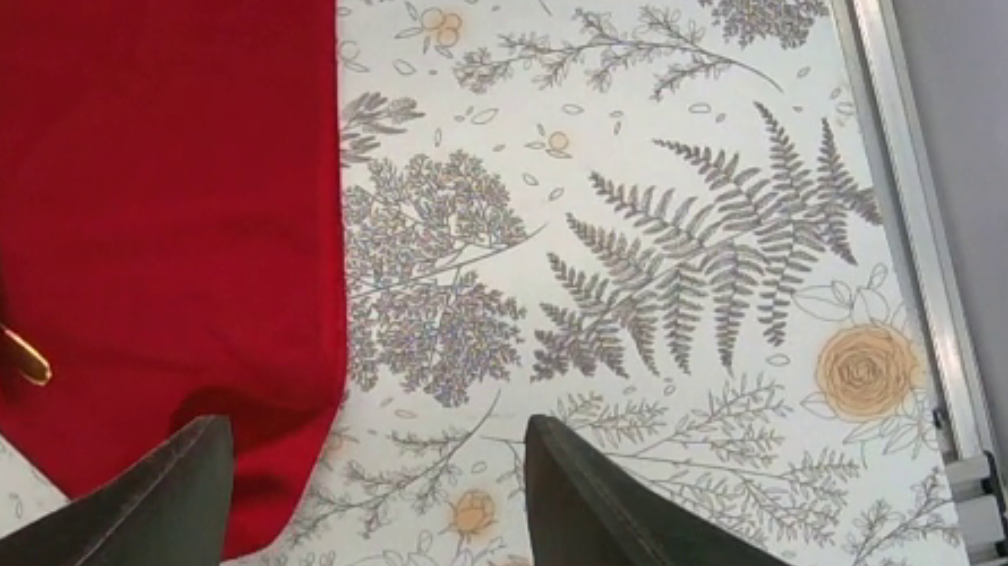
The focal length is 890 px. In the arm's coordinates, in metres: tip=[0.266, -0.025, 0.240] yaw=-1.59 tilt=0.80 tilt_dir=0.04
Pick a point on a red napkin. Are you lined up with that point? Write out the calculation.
Red napkin: pixel (3, 39)
Where the gripper would land if lowered vertically: (416, 329)
Gap right in the picture ≈ -0.174 m
Gap up in the picture ≈ 0.123 m
Picture right, in the arm's axes = (cos(yaw), sin(yaw)) = (cos(-1.59), sin(-1.59)) = (-0.019, -1.000)
Picture up, in the arm's axes = (-sin(yaw), cos(yaw)) = (1.000, -0.019)
Move = gap right × picture right + gap up × picture up = -0.174 × (-0.019, -1.000) + 0.123 × (1.000, -0.019) = (0.126, 0.172) m
Target = tip + move = (0.266, -0.025) + (0.126, 0.172) = (0.392, 0.147) m
Distance to move = √(0.126² + 0.172²) = 0.213 m
Lined up (within 0.02 m)? 0.213 ≥ 0.02, so no
